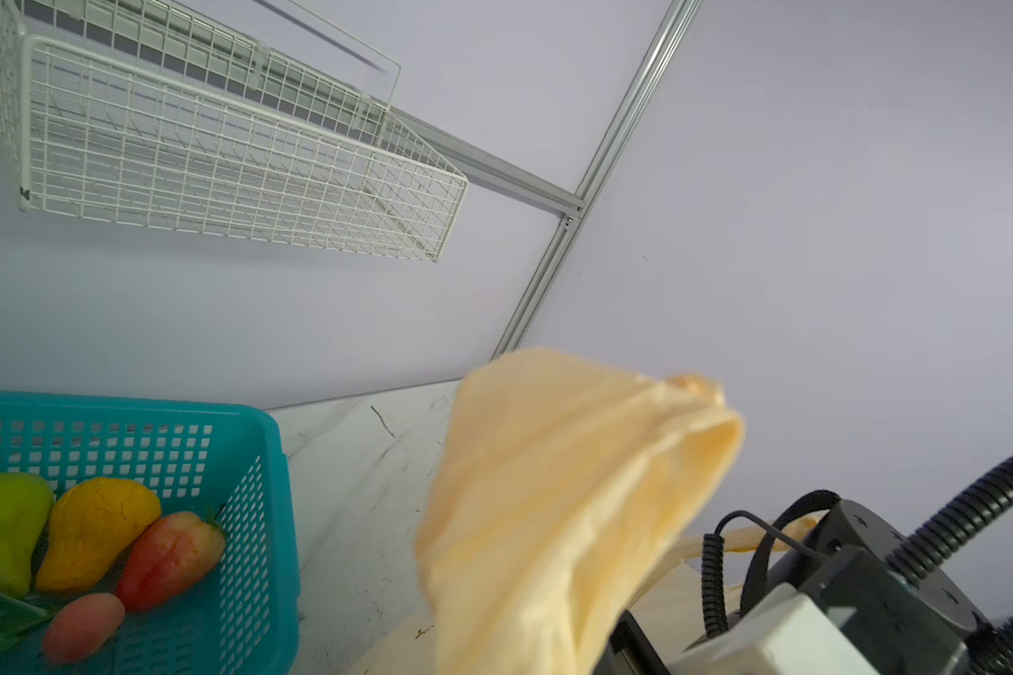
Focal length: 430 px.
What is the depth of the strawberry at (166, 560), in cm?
35.1
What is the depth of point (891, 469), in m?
0.63
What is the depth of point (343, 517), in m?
0.52
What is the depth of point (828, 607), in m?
0.10
